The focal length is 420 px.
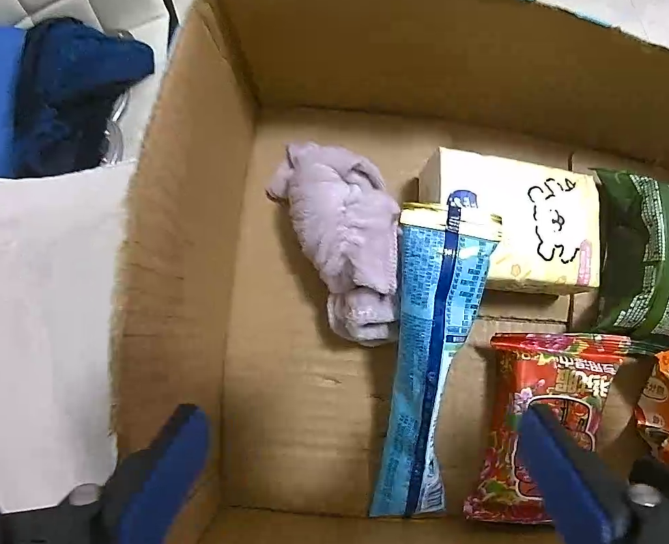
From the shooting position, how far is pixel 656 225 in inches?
6.90

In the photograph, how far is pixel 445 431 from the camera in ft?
0.698

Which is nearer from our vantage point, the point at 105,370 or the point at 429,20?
the point at 429,20

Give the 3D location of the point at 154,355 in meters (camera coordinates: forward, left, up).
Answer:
(0.143, 0.067, -0.030)

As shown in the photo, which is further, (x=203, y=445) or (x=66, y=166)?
(x=66, y=166)

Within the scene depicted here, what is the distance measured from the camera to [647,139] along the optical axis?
204 mm

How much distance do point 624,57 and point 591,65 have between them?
1.9 centimetres

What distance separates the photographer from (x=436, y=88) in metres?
0.207

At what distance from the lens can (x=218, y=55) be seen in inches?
6.63

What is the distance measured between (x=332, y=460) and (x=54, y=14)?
0.854m

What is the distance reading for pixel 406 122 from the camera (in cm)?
23.9

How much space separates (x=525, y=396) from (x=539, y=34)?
0.578 feet

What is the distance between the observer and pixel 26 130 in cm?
53.0

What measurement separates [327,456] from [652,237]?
0.214 m

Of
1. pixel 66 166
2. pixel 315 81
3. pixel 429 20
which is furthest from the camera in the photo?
pixel 66 166

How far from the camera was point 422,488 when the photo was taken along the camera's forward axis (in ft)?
0.603

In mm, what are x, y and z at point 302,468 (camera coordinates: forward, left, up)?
(210, 19, -106)

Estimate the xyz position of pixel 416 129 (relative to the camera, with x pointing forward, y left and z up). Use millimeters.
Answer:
(238, -48, 86)

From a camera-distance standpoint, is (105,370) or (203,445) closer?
(203,445)

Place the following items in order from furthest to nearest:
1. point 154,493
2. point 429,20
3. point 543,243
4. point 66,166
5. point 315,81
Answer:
point 66,166
point 315,81
point 543,243
point 429,20
point 154,493

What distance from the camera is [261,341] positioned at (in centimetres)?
22.2

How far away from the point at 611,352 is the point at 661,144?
0.145 m

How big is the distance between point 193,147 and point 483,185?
0.131 meters
